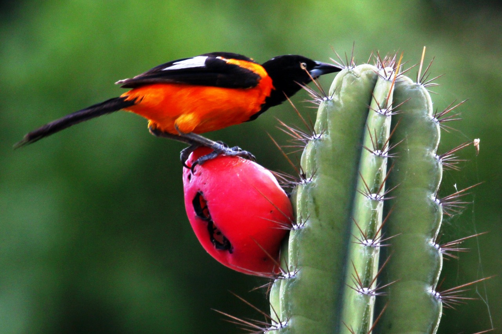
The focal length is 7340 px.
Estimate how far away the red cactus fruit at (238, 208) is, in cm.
432.7
